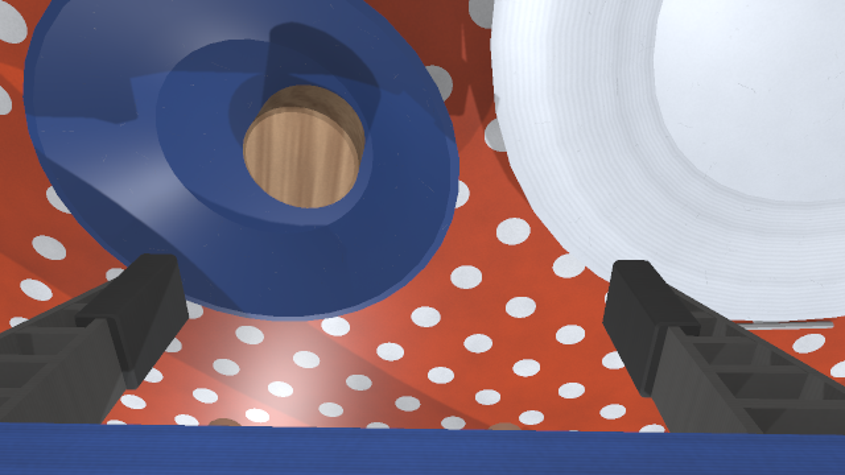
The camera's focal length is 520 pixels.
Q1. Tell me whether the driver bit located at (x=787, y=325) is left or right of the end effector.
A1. right

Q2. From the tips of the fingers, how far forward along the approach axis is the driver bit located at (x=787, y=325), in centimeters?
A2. 9.7

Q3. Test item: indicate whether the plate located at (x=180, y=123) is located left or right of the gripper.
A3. left

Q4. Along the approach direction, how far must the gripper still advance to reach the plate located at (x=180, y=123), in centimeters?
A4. 8.0

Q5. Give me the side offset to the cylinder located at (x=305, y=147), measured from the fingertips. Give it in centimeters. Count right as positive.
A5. -3.2

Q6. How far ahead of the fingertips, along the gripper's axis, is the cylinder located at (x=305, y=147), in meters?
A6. 0.058

